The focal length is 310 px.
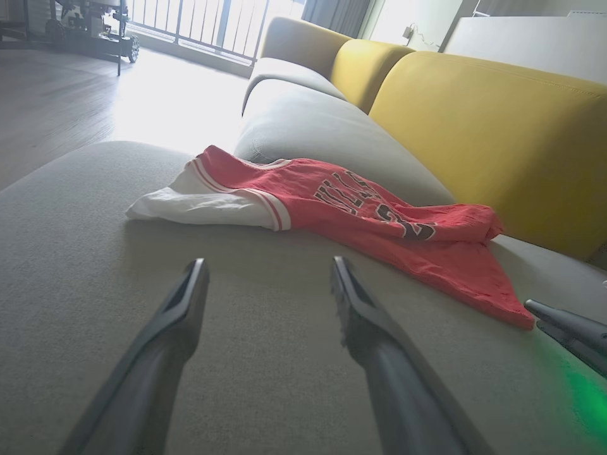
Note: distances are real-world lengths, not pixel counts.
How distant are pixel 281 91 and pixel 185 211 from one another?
3.391 feet

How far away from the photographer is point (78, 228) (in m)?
0.246

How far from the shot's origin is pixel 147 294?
0.708 ft

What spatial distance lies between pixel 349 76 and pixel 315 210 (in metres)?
1.834

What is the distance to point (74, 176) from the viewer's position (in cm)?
31.6

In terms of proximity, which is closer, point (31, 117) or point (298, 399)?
point (298, 399)

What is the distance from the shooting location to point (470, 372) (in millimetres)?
266

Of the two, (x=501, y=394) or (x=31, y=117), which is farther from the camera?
(x=31, y=117)

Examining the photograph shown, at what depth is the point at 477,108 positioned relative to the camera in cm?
88.4

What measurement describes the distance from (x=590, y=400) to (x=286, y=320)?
28.3 cm

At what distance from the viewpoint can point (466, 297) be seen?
1.098 feet

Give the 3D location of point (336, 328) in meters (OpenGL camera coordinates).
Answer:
(0.025, -0.080, -0.252)

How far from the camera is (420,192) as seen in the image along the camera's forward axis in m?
0.765

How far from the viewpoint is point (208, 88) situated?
2.229 meters

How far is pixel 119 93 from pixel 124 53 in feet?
2.756

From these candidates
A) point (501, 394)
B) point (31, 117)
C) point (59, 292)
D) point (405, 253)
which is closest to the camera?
point (59, 292)

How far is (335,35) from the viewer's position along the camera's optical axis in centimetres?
232.3

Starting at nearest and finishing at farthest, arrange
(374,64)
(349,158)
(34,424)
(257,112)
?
(34,424) < (349,158) < (257,112) < (374,64)

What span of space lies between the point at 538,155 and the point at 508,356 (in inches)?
22.43

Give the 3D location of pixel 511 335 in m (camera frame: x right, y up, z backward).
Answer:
(0.201, -0.104, -0.321)

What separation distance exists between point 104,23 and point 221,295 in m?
2.818

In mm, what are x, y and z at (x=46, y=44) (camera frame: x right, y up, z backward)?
(-1812, 1303, -1898)

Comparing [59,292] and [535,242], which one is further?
[535,242]
